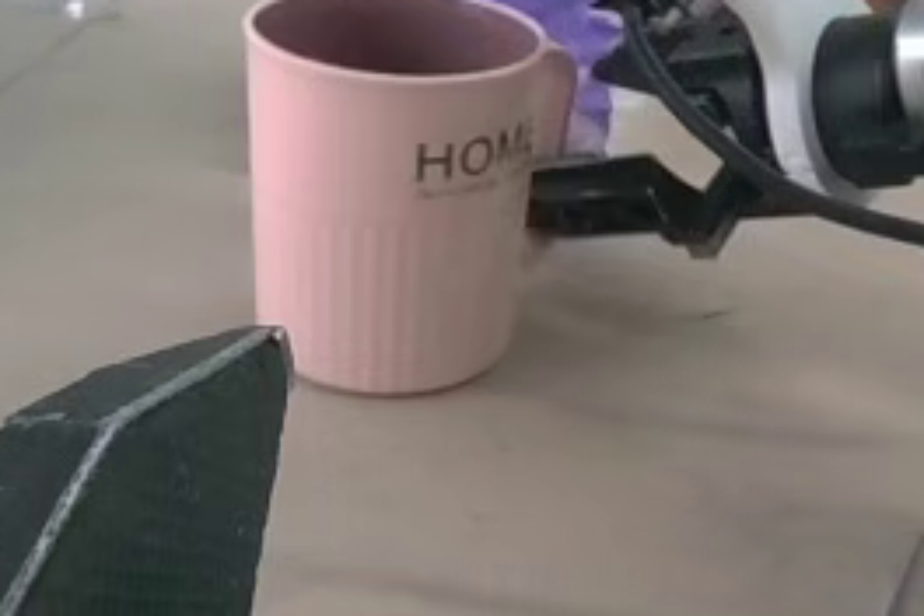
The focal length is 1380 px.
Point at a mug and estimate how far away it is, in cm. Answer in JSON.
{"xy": [411, 106], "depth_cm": 33.1}
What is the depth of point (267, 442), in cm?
9.5
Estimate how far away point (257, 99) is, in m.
0.346
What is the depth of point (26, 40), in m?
0.568
